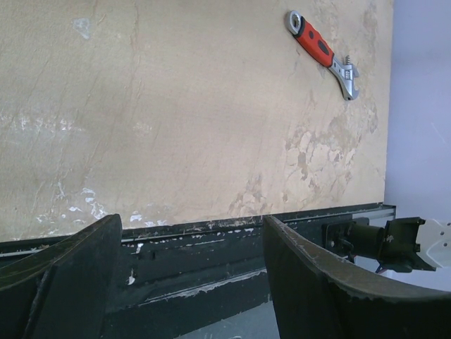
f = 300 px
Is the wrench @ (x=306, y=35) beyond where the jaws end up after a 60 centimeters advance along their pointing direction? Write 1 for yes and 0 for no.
0
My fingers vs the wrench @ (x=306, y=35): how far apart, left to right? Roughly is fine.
17 centimeters to the right
